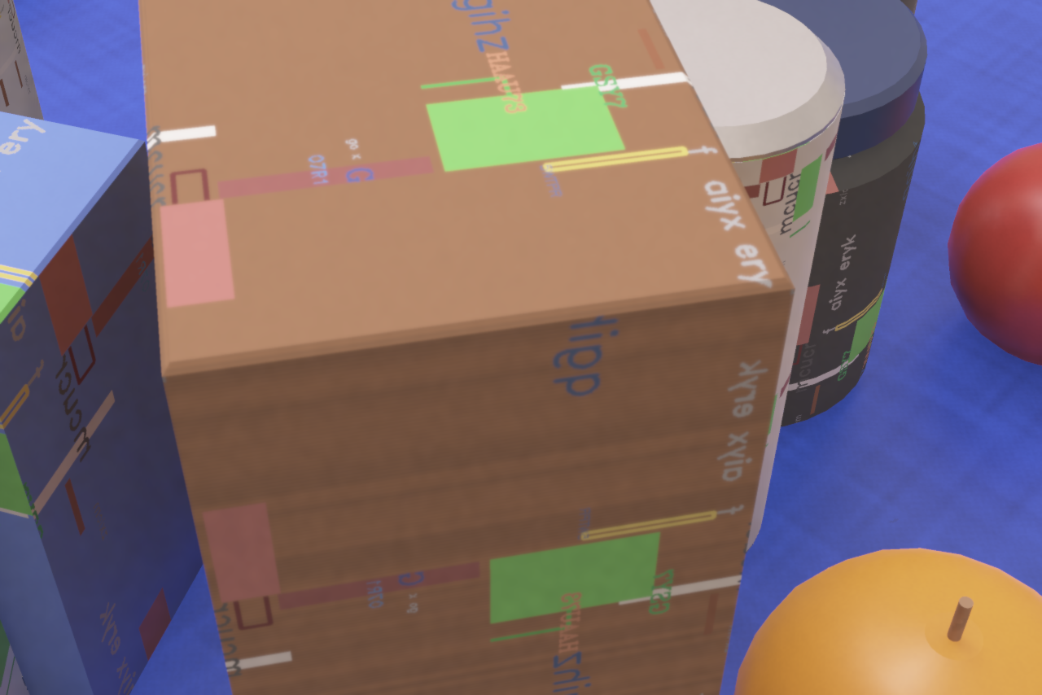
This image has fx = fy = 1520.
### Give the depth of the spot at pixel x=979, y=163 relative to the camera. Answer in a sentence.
Seen from the camera, the spot at pixel x=979, y=163 lies at a depth of 48.1 cm.

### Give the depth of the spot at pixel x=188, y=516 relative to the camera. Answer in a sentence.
Seen from the camera, the spot at pixel x=188, y=516 lies at a depth of 35.0 cm.

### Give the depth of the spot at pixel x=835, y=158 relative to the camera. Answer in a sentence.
Seen from the camera, the spot at pixel x=835, y=158 lies at a depth of 33.5 cm.

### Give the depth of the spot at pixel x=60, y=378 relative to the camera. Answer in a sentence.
Seen from the camera, the spot at pixel x=60, y=378 lies at a depth of 27.8 cm.

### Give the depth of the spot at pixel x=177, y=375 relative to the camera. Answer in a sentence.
Seen from the camera, the spot at pixel x=177, y=375 lies at a depth of 12.9 cm.

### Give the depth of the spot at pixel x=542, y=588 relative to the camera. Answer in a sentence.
Seen from the camera, the spot at pixel x=542, y=588 lies at a depth of 16.1 cm.

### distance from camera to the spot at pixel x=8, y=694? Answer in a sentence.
The distance between the lens and the spot at pixel x=8, y=694 is 31.1 cm.

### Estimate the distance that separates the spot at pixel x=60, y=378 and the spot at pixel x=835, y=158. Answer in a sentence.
The distance of the spot at pixel x=60, y=378 from the spot at pixel x=835, y=158 is about 17.1 cm.

